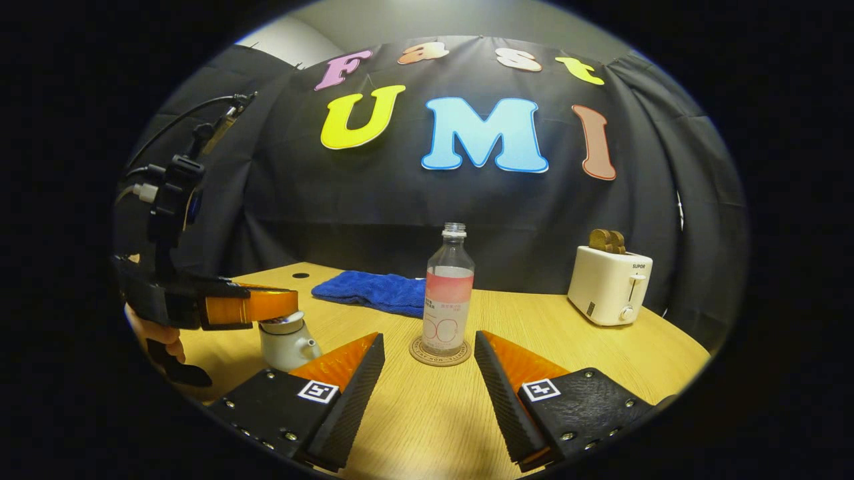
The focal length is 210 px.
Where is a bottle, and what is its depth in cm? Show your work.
Position in the image: (449, 264)
Endpoints: (425, 287), (471, 291)
Span in the image = sqrt((471 - 425)^2 + (291 - 287)^2) = 46 px
True span ≈ 5.5 cm
Depth = focal length * true span / span in the image = 210 * 5.5 / 46 = 25.1 cm
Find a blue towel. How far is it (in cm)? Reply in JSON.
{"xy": [389, 294], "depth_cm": 43.7}
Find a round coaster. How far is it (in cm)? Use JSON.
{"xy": [425, 357], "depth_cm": 24.9}
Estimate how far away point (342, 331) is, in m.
0.303
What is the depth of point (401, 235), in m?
0.617
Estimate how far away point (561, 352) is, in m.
0.241
